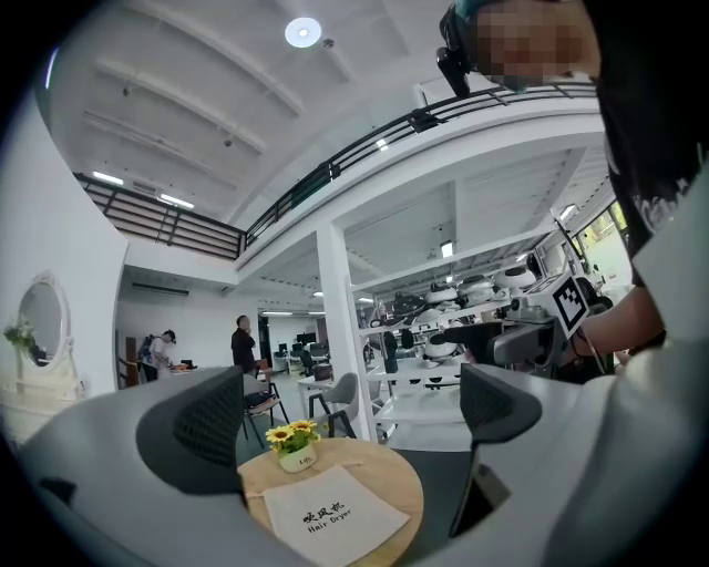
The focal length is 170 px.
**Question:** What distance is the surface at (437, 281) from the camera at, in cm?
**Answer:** about 183.7 cm

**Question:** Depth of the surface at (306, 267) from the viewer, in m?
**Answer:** about 3.428 m

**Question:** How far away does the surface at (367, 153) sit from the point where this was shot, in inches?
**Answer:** about 79.0 in

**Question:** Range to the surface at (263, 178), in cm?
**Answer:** about 331.5 cm

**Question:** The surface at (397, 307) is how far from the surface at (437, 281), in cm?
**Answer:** about 72.2 cm

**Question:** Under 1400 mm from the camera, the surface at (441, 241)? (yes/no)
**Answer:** no

